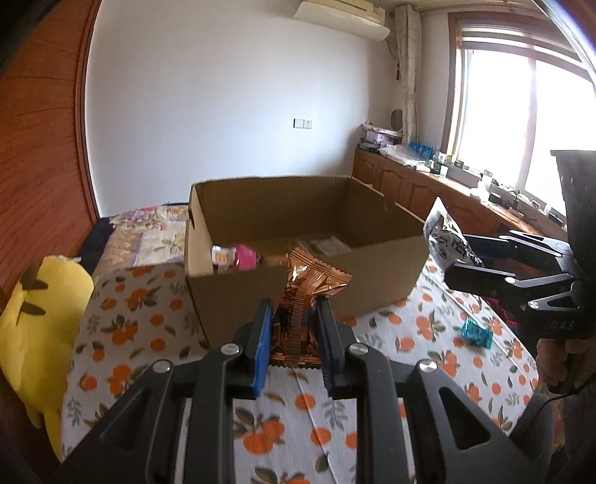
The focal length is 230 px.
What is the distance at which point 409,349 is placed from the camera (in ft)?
0.83

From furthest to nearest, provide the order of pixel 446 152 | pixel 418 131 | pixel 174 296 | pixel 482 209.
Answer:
pixel 418 131 → pixel 446 152 → pixel 482 209 → pixel 174 296

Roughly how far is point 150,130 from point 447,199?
7.514 ft

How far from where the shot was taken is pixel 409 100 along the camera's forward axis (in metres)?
1.58

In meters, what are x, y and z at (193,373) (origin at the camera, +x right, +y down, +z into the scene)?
(-0.038, 0.046, 0.068)

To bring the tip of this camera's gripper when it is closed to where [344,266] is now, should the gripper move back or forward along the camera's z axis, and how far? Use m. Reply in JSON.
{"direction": "forward", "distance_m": 0.089}

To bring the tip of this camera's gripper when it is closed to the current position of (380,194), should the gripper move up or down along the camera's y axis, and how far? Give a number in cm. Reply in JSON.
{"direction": "up", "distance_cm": 12.5}

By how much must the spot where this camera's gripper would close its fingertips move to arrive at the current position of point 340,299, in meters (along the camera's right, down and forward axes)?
(0.050, 0.025, 0.123)

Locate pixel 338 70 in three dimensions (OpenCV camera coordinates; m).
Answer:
(0.384, -1.626, 1.624)

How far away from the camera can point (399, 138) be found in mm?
1868

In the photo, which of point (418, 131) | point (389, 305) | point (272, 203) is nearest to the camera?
point (389, 305)

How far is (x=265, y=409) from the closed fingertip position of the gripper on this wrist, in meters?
0.14

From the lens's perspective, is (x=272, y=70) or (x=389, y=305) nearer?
(x=389, y=305)

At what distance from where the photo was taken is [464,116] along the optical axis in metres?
1.34

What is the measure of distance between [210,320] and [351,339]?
15.3 cm

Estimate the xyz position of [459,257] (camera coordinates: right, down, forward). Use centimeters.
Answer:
(12.2, 0.8, 13.9)

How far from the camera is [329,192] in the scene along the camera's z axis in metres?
0.44

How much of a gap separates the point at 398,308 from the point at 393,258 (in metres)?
0.11

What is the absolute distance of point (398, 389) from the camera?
0.212ft

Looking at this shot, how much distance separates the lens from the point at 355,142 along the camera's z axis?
2101 millimetres

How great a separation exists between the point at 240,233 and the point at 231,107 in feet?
5.44

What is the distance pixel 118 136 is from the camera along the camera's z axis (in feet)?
4.27

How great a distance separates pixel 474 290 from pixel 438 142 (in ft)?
6.79

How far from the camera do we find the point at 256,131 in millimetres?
1757

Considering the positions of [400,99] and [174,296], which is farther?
[400,99]

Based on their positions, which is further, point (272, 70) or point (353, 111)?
point (353, 111)

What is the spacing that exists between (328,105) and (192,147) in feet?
4.15
